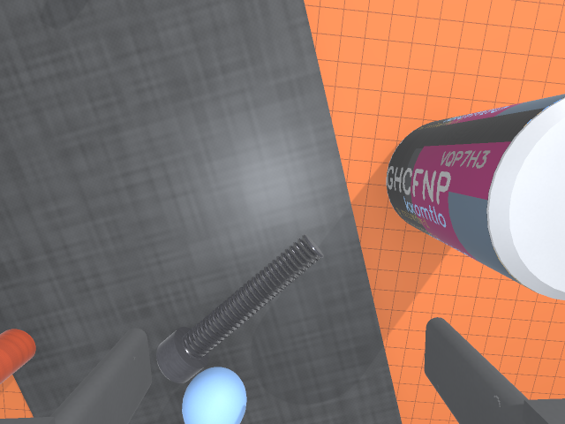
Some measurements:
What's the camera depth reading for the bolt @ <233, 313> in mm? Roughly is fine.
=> ~197 mm
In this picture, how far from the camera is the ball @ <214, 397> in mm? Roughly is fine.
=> ~194 mm
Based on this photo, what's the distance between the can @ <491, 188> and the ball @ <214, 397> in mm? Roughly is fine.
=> ~190 mm
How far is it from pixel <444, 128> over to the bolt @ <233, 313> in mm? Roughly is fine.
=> ~160 mm
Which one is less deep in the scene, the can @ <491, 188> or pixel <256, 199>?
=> the can @ <491, 188>
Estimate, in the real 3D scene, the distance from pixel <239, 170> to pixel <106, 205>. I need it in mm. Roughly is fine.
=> ~92 mm
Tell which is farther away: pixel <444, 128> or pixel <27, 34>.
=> pixel <27, 34>
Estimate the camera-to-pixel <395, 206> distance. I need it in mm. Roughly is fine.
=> ~200 mm
